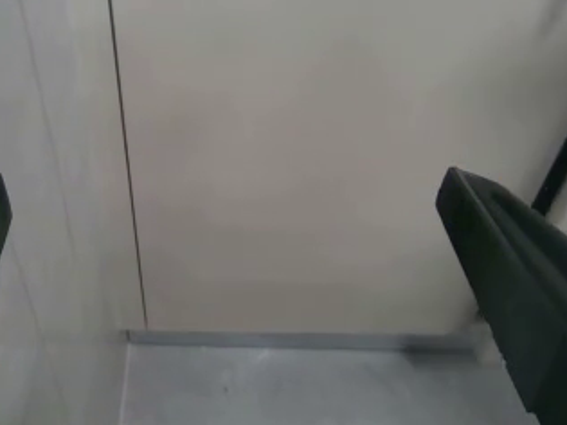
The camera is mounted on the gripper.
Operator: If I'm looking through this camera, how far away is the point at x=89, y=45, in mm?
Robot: 452 millimeters
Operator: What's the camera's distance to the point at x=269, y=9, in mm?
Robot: 450 millimeters
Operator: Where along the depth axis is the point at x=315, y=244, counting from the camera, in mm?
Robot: 641 millimeters
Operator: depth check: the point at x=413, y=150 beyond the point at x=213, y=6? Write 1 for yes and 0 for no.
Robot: 1
